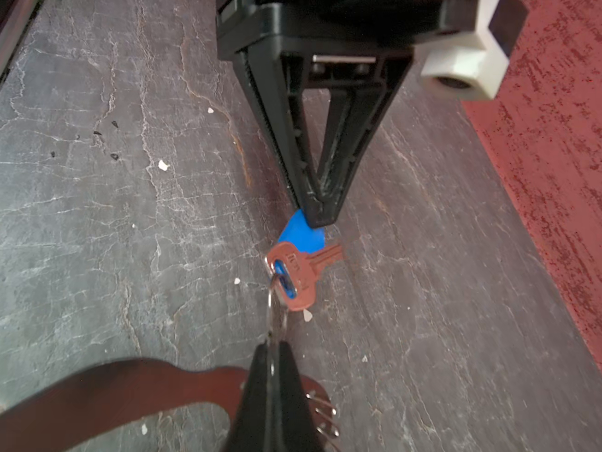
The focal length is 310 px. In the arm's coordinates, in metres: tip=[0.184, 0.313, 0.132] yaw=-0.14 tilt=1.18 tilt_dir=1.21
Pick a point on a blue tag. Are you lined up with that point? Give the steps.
Blue tag: at (296, 232)
Where the gripper would land if lowered straight down: (170, 400)
Gap right in the image ≈ 0.024 m
Gap up in the image ≈ 0.059 m
Image right, in the arm's axes = (cos(yaw), sin(yaw)) = (cos(-0.14), sin(-0.14)) = (0.990, -0.140)
Image up, in the arm's axes = (-sin(yaw), cos(yaw)) = (0.140, 0.990)
Move = gap right * image right + gap up * image up = 0.024 * (0.990, -0.140) + 0.059 * (0.140, 0.990) = (0.032, 0.055) m
Goal = tip + move = (0.184, 0.313) + (0.032, 0.055) = (0.216, 0.368) m
Distance to move = sqrt(0.032^2 + 0.055^2) = 0.064 m
Lined up (within 0.02 m)? 0.064 >= 0.02, so no
